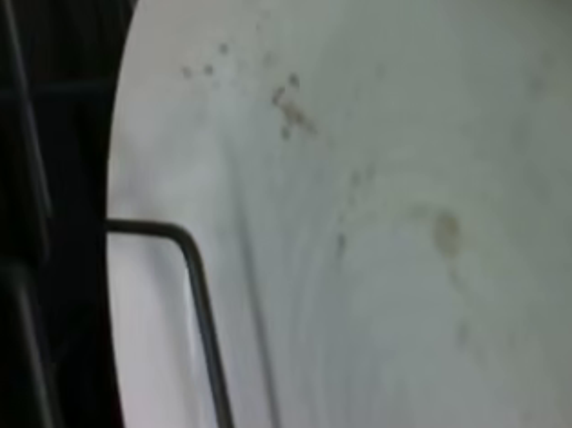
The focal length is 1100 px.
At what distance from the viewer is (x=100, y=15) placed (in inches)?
12.23

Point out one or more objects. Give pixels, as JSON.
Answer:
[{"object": "grey plate", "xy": [442, 300]}]

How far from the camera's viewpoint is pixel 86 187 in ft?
1.001

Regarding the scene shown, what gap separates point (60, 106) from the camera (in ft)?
0.995

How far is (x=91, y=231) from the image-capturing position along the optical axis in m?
0.305
